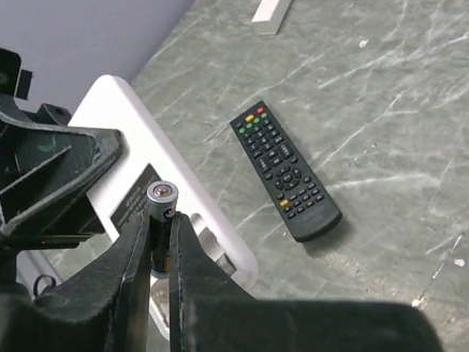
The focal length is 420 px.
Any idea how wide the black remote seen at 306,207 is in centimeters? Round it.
4 centimeters.
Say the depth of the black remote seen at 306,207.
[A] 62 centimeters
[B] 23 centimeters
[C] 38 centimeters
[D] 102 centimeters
C
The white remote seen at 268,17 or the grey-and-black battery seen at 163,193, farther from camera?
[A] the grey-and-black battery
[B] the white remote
B
